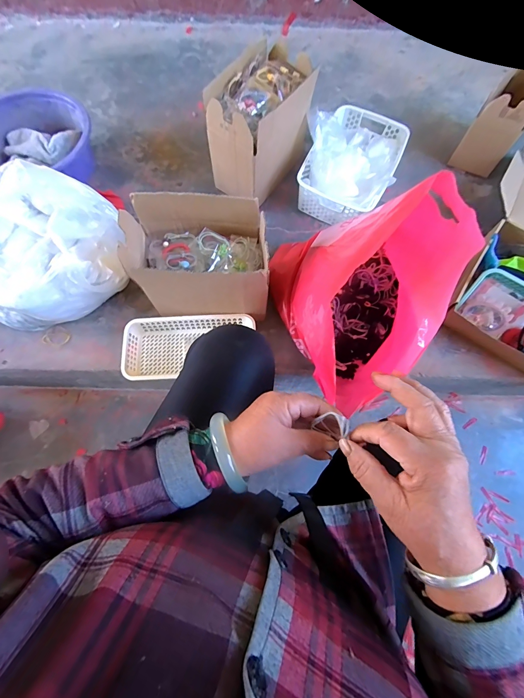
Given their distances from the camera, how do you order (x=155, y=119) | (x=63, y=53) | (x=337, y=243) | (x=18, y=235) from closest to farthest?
(x=337, y=243)
(x=18, y=235)
(x=155, y=119)
(x=63, y=53)

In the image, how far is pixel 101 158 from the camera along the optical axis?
832mm

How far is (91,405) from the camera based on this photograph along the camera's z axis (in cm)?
83.6

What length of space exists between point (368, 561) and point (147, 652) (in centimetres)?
29.3

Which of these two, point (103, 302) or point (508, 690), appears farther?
point (103, 302)

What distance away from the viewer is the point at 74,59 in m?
0.985

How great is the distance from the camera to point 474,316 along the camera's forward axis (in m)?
0.646

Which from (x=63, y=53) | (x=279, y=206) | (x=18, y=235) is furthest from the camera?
(x=63, y=53)

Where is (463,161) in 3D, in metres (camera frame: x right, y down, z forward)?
(0.537, -0.501, 0.843)

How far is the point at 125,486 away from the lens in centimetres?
27.6

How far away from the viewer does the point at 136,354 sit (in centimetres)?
67.1

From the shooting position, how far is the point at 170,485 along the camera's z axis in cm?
27.1

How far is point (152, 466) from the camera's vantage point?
277mm

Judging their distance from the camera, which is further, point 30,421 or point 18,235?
point 30,421

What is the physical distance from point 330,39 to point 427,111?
0.430 m

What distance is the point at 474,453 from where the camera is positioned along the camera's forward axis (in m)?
0.817

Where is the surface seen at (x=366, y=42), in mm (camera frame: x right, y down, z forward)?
(347, -1020, 1051)

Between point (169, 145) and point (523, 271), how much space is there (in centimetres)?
92.2

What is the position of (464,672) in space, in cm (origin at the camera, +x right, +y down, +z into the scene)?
(13.6, 21.7, 21.2)

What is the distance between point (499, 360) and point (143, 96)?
1.168 metres

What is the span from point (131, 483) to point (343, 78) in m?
1.242

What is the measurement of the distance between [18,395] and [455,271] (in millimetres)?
1032

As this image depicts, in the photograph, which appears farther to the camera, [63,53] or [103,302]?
[63,53]
